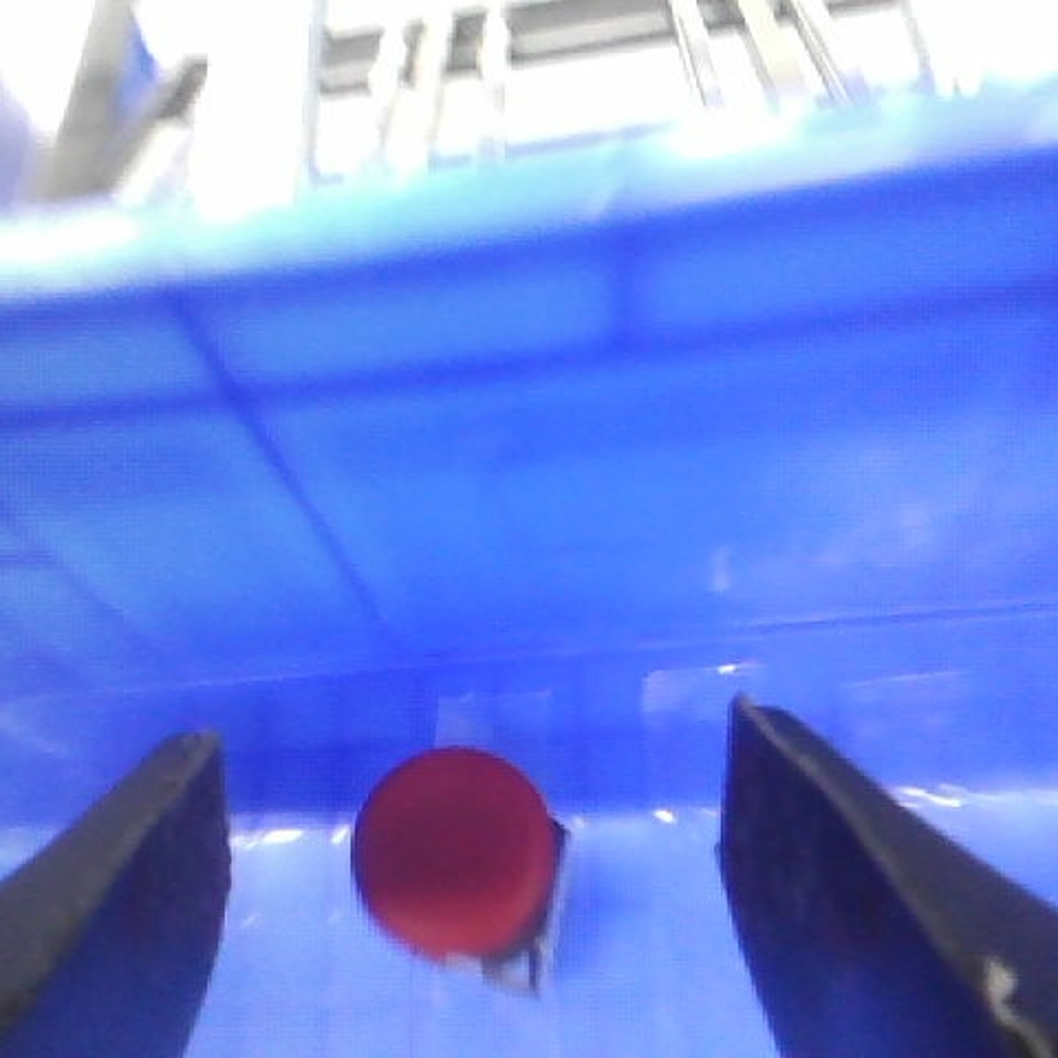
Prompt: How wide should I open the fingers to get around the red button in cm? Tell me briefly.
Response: A gripper closing on the red button needs an opening of about 3.8 cm.

